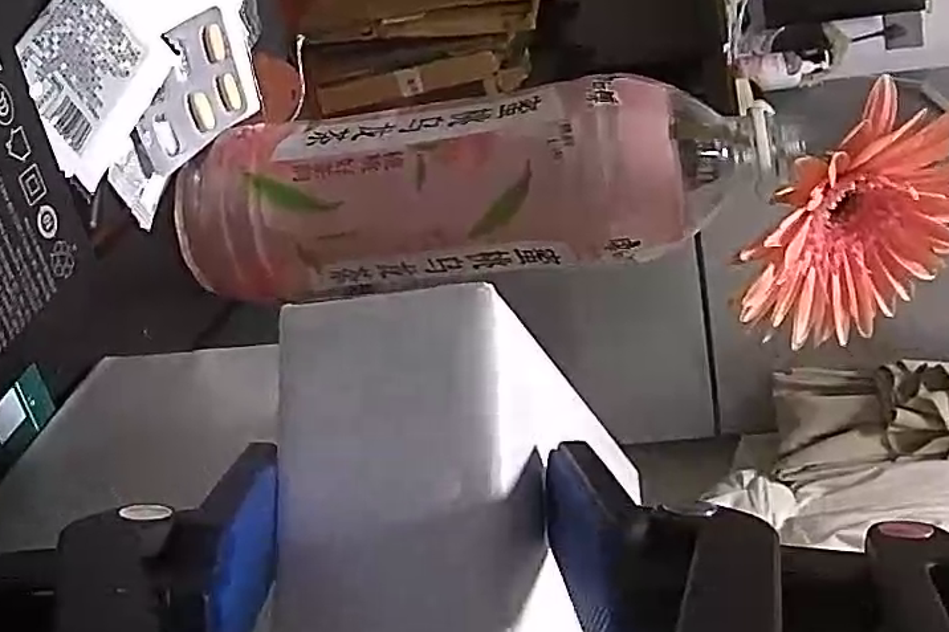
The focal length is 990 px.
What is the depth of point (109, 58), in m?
0.297
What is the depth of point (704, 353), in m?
1.694
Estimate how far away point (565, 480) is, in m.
0.133
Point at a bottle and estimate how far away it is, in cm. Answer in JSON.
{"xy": [583, 171], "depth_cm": 30.4}
